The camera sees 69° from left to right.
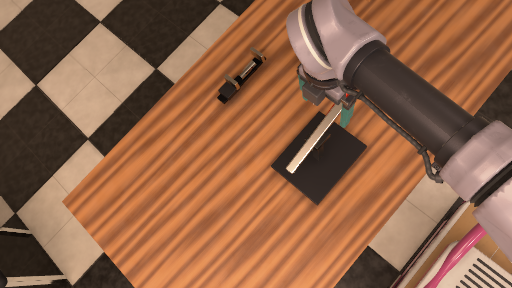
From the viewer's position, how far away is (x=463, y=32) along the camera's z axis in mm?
1213

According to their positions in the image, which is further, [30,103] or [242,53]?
[30,103]

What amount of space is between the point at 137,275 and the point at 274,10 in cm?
102.7

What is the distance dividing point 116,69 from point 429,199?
6.536ft

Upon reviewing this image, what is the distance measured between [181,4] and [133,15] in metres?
0.341

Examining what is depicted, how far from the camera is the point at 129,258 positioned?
1175 millimetres

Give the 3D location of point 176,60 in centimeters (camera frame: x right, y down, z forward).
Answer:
(-50.1, -52.6, 232.9)

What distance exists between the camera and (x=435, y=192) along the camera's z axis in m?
1.824

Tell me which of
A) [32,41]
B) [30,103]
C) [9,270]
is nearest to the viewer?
[9,270]

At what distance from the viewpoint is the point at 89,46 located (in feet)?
8.154

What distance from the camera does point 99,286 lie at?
6.467ft

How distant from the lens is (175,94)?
1.331m

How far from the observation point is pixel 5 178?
2281mm

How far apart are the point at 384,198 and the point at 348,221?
127 mm

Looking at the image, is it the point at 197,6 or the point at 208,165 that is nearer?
the point at 208,165

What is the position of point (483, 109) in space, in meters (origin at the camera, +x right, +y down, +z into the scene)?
(1.173, -0.178, 1.907)

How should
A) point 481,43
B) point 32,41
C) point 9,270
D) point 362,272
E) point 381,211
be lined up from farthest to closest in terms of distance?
point 32,41
point 9,270
point 362,272
point 481,43
point 381,211

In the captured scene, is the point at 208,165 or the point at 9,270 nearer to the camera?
the point at 208,165

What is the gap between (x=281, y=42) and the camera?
4.334ft

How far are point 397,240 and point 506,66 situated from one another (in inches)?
37.59

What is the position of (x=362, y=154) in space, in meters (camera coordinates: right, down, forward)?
(0.331, 0.033, 1.148)

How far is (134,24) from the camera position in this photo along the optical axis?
2476mm

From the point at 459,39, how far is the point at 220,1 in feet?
5.285
